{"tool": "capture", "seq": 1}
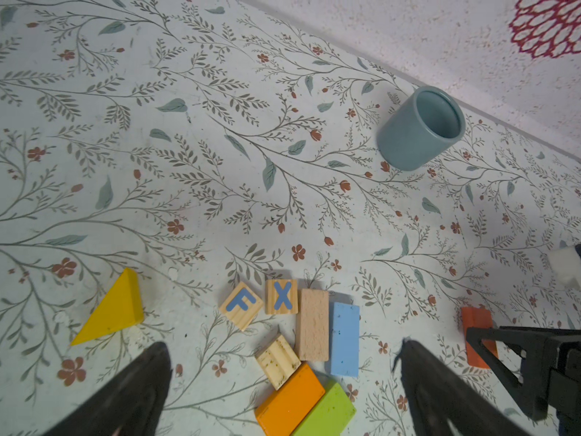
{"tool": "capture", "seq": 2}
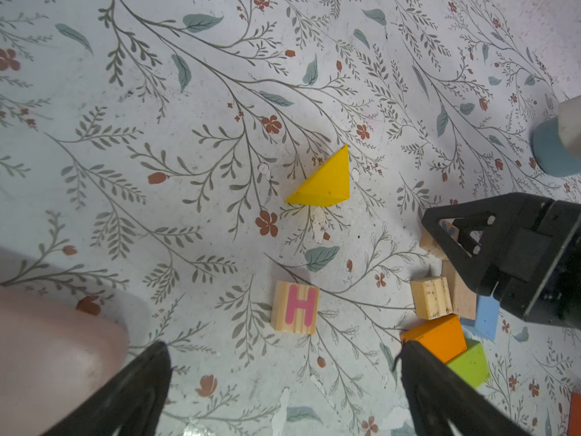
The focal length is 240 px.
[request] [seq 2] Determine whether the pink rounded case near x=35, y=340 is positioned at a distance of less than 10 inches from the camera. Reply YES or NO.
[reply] YES
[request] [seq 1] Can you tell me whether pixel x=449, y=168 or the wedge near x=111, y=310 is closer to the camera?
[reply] the wedge near x=111, y=310
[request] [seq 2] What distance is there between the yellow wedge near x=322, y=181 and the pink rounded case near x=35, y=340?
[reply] around 6.5 inches
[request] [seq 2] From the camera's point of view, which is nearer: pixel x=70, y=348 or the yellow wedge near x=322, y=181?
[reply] pixel x=70, y=348
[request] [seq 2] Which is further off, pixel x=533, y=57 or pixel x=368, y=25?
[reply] pixel x=533, y=57
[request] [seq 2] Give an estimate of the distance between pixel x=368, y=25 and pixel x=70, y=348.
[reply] around 13.3 inches
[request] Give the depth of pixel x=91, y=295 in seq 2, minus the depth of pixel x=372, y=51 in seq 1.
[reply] -11.3 inches
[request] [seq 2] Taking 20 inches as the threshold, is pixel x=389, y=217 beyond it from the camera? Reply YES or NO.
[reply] NO
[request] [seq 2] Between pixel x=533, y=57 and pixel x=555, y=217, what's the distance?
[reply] around 16.1 inches
